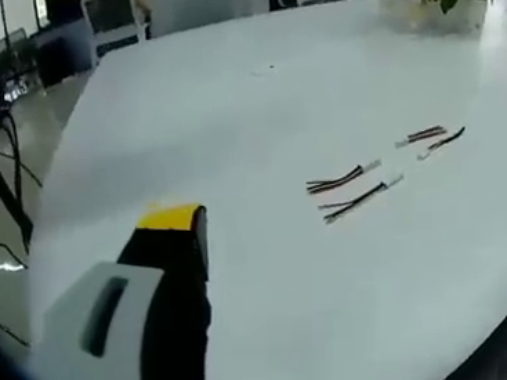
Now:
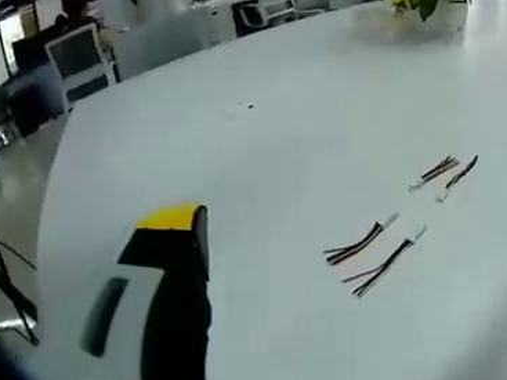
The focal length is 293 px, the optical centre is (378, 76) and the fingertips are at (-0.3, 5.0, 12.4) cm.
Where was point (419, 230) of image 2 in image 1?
[395, 177]
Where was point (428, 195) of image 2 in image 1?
[412, 152]
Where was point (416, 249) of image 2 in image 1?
[390, 192]
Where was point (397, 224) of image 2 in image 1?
[377, 170]
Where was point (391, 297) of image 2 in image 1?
[356, 227]
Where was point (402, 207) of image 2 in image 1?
[384, 157]
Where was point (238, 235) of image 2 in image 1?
[235, 167]
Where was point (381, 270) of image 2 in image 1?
[353, 204]
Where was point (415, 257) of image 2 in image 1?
[388, 199]
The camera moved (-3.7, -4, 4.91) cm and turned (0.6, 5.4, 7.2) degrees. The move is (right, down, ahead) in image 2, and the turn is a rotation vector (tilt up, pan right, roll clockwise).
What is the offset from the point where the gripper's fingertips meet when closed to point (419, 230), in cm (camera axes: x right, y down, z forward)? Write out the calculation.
In image 1: (395, 177)
Lens distortion: too large to triangulate
Depth by eye ~ 26.9 cm
Right of the camera ~ 4.2 cm
Down from the camera ~ 15.7 cm
From the fingertips = (right, down, depth) - fingertips = (4.2, 15.7, 26.9) - (-0.3, 5.0, 12.4) = (4.5, 10.7, 14.5) cm
Between the fingers? no
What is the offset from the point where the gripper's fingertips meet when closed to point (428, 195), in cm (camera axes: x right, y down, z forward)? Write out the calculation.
In image 1: (412, 152)
Lens distortion: too large to triangulate
Depth by eye ~ 31.3 cm
Right of the camera ~ 5.8 cm
Down from the camera ~ 13.6 cm
From the fingertips = (right, down, depth) - fingertips = (5.8, 13.6, 31.3) - (-0.3, 5.0, 12.4) = (6.1, 8.6, 18.9) cm
Between the fingers? no
